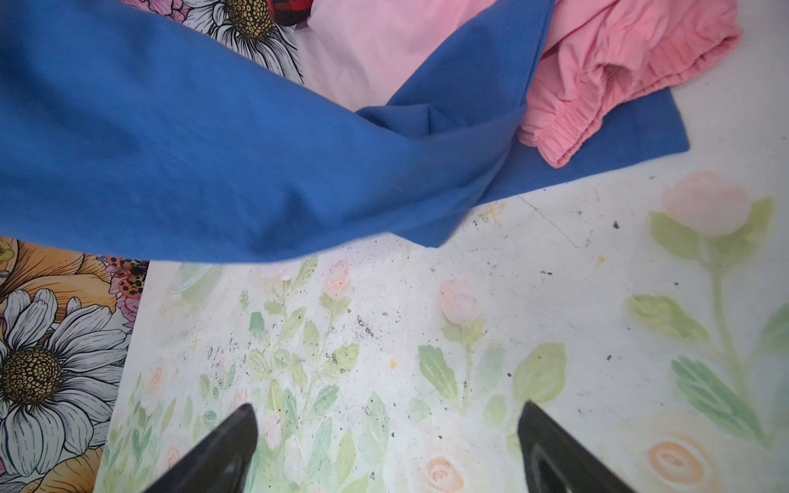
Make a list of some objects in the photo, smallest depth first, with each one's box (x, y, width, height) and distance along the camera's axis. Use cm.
pink garment: [518, 0, 223, 168]; 18.9 cm
pink garment: [296, 0, 198, 111]; 29.0 cm
sunflower print fabric: [120, 0, 182, 84]; 50.6 cm

